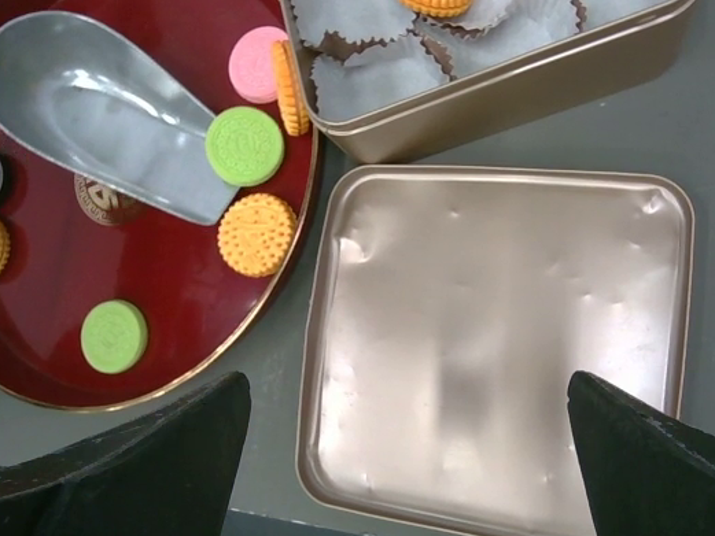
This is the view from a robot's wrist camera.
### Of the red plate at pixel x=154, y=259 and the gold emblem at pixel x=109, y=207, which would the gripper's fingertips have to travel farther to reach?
The gold emblem

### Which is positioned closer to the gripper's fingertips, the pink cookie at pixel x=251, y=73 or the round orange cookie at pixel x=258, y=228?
The round orange cookie

